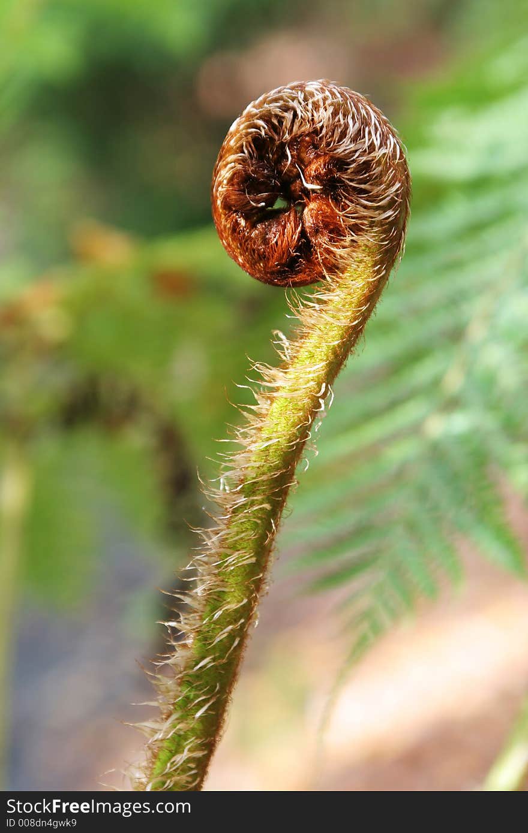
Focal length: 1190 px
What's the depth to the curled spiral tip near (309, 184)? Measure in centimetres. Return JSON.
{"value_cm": 23.1}
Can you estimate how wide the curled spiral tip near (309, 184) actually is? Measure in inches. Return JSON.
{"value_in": 1.6}
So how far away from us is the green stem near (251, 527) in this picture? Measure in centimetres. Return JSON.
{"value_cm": 20.5}
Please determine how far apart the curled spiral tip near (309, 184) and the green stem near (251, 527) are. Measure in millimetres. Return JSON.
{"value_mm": 70}
